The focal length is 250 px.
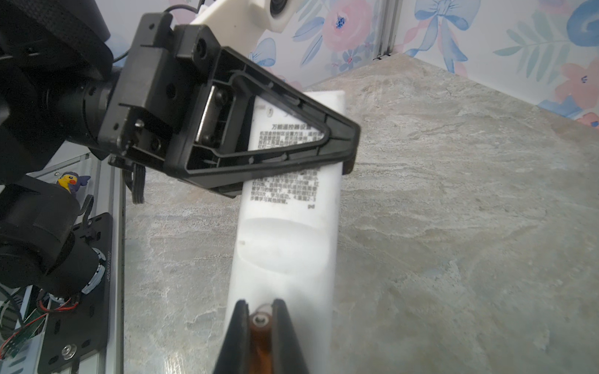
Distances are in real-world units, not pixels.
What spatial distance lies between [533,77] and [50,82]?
68.3 cm

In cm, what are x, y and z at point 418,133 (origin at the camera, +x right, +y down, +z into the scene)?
(19.9, -8.9, 46.4)

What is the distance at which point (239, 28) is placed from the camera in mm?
147

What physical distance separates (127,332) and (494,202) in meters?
0.475

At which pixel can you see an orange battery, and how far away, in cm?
[260,342], 8.0 cm

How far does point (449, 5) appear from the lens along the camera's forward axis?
562 millimetres

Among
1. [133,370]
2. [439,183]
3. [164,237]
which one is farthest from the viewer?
[439,183]

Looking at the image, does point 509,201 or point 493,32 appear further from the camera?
point 493,32

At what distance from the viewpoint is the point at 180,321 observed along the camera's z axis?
0.894ft

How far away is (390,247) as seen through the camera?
0.327 m

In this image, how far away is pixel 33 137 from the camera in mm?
131

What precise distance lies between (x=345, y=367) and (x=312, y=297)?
0.186 m

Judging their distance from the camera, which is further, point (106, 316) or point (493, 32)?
point (493, 32)

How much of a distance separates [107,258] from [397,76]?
655mm

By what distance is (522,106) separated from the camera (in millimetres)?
491

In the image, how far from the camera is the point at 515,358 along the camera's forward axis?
0.848 ft

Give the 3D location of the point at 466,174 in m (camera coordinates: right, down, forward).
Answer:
(0.232, -0.018, 0.398)

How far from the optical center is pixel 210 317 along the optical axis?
27.6cm
